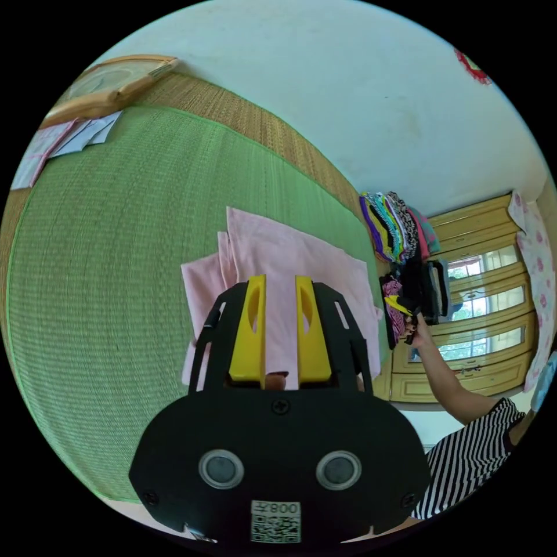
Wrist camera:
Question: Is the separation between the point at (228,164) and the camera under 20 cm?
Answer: No.

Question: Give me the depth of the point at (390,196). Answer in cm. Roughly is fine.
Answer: I'd estimate 80 cm.

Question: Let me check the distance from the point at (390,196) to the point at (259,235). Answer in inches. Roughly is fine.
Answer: 38 in

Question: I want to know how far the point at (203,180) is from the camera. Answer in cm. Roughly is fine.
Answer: The point at (203,180) sits about 25 cm away.

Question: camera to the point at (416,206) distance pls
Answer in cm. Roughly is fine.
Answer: It's 108 cm away.

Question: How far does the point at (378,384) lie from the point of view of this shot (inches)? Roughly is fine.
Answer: Roughly 60 in.

